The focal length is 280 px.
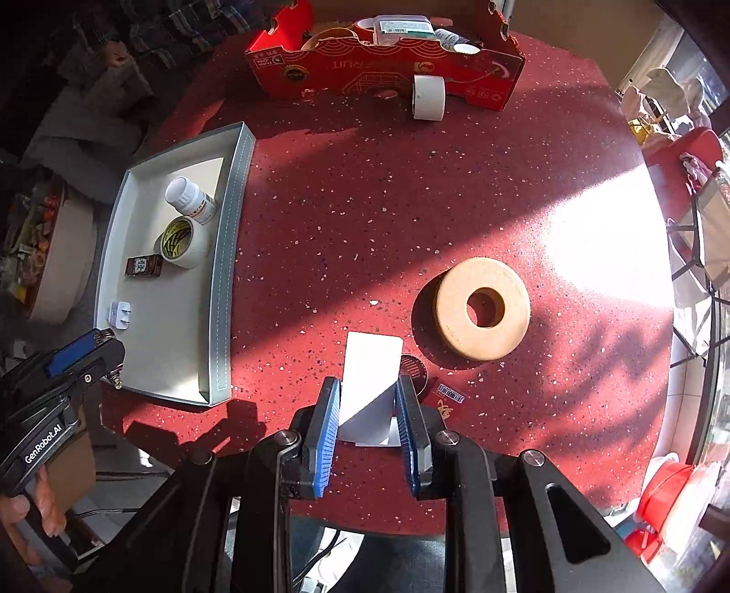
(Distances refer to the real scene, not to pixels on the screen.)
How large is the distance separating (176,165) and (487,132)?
381 mm

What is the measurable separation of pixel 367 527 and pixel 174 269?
33.1cm

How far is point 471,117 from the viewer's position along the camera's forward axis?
246mm

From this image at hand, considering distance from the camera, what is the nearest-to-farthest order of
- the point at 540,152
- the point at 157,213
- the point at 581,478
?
1. the point at 581,478
2. the point at 540,152
3. the point at 157,213

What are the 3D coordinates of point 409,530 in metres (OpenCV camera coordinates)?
(0.041, 0.210, 0.209)

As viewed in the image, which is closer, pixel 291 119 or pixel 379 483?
pixel 379 483

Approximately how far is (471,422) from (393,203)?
206mm

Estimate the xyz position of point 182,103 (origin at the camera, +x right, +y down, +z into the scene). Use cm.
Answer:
(-31.1, -34.9, 29.5)

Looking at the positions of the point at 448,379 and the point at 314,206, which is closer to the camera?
the point at 448,379

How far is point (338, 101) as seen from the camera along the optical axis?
0.860 feet

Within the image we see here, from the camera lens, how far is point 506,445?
0.212 meters

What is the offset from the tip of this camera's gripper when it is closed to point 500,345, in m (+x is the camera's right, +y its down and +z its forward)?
(0.105, -0.009, 0.077)

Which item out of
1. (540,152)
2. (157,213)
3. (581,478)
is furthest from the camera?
(157,213)

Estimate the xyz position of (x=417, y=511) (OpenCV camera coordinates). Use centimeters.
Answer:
(4.6, 18.6, 21.2)

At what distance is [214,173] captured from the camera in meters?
0.261

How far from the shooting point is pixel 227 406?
0.237m

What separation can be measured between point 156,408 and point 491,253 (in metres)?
0.390

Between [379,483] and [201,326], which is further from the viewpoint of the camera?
[201,326]

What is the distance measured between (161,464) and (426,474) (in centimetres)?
34.3

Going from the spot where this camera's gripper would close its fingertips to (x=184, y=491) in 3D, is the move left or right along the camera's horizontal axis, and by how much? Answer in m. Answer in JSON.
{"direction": "left", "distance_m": 0.047}

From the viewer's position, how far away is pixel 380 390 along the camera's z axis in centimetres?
11.7

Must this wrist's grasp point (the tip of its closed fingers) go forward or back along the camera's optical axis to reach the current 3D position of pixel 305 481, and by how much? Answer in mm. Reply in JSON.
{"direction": "back", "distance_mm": 66}

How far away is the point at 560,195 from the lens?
0.229 metres

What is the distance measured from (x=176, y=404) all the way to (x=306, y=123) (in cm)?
34.3

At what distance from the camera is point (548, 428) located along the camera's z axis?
0.684ft

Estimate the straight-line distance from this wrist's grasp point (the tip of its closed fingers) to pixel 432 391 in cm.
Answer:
10.2

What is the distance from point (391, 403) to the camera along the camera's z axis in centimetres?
11.8
